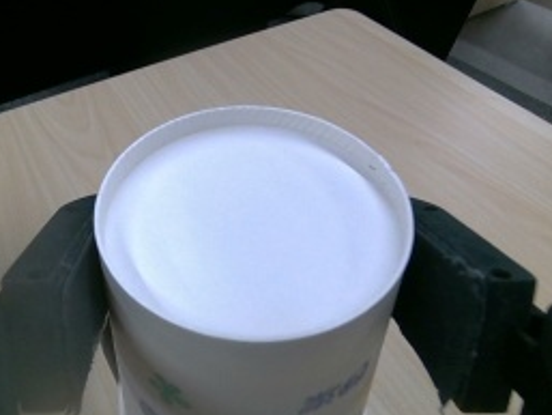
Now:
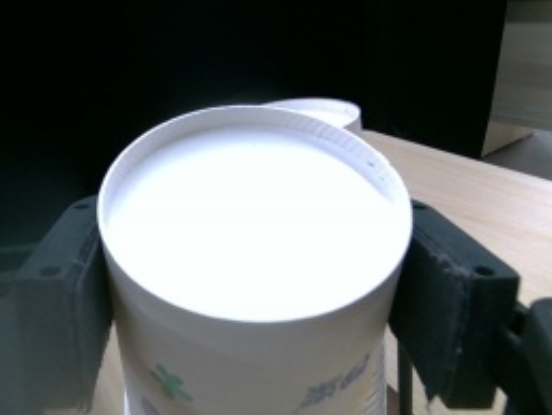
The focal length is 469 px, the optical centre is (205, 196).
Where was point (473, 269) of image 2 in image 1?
on the gripper
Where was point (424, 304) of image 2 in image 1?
on the gripper
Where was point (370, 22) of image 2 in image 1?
out of view
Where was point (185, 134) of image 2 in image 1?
moved
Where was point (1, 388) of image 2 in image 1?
on the gripper
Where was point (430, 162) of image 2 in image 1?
[420, 73]
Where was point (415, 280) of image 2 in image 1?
on the gripper
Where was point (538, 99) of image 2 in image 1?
out of view
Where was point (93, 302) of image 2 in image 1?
on the gripper
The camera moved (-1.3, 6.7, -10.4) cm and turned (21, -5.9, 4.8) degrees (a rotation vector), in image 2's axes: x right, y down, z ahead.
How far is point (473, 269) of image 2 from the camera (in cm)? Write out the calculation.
Same point in image 1: it moves with the camera, so can't triangulate
Depth by eye ≈ 7.2 cm
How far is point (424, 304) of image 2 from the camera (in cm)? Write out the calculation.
Same point in image 1: it moves with the camera, so can't triangulate
Depth by eye ≈ 8.1 cm
